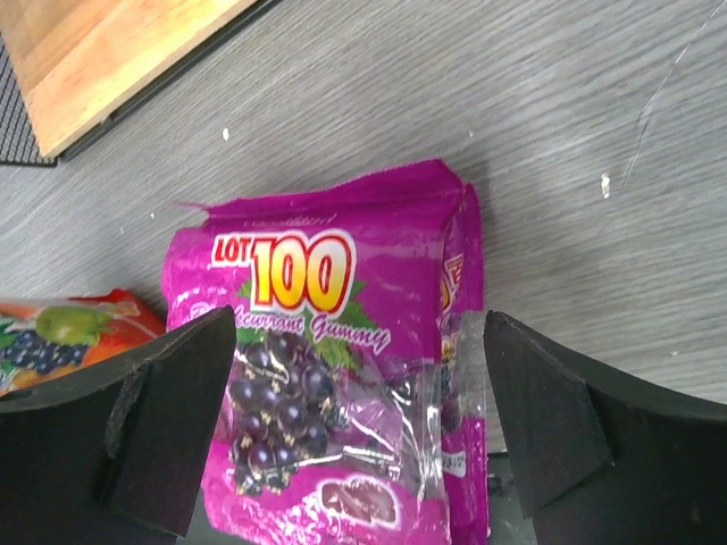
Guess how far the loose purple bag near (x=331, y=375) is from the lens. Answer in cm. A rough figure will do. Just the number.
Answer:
16
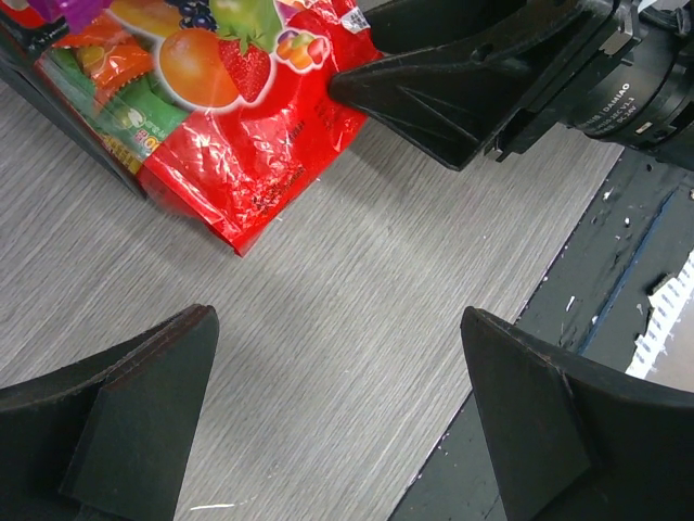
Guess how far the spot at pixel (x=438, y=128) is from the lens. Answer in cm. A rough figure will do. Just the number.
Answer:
21
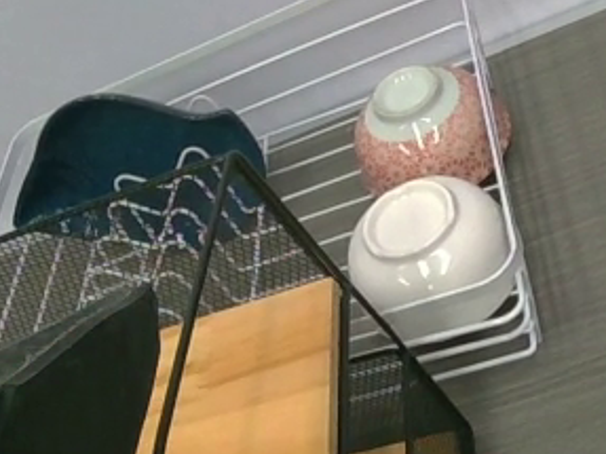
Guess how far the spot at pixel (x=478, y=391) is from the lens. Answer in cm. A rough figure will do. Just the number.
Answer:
48
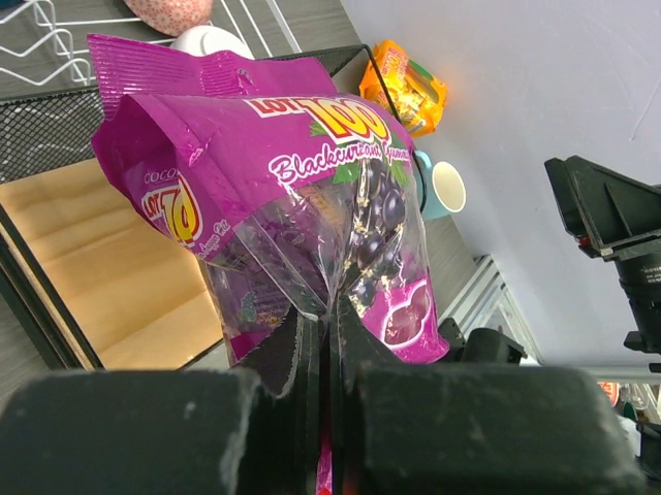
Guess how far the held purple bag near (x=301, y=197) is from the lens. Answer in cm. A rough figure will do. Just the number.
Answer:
13
